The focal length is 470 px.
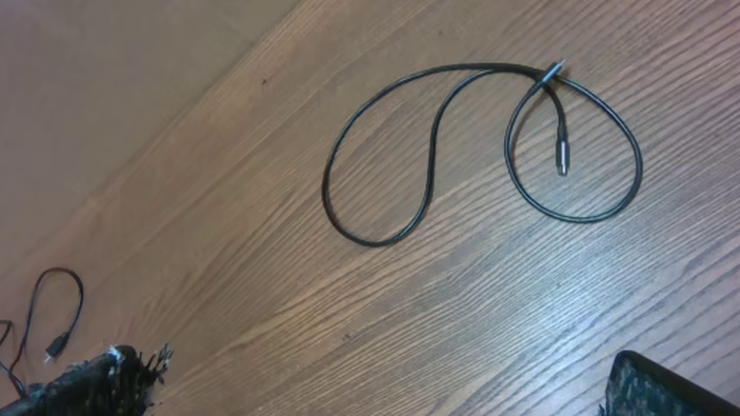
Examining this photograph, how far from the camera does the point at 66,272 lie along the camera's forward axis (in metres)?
0.761

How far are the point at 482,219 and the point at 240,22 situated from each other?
1.459ft

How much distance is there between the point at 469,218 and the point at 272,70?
362 mm

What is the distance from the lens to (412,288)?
451 millimetres

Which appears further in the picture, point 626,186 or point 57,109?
point 57,109

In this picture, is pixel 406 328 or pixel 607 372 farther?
pixel 406 328

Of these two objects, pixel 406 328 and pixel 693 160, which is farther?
pixel 406 328

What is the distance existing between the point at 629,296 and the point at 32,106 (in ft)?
2.426

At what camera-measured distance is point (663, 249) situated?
1.157 feet

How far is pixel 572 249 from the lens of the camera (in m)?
0.387

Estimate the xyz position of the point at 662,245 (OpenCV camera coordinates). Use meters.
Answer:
(0.229, 0.029, 0.354)

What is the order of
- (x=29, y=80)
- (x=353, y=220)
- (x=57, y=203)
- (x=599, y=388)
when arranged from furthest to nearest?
(x=57, y=203)
(x=29, y=80)
(x=353, y=220)
(x=599, y=388)

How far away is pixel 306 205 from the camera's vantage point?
54.4cm

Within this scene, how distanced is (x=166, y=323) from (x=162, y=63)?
13.99 inches

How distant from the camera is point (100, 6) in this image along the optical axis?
1.846ft

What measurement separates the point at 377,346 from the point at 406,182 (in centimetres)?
16.8

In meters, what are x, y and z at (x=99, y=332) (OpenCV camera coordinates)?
(-0.389, 0.179, 0.676)

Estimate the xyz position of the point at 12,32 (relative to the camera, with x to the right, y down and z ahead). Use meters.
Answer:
(-0.419, -0.206, 0.549)

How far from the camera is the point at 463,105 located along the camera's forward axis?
0.475 meters

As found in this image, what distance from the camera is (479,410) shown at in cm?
39.1

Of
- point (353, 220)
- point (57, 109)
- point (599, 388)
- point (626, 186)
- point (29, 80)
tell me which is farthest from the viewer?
point (57, 109)

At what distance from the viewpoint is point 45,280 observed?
785 millimetres

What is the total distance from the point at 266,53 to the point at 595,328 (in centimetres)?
53.8
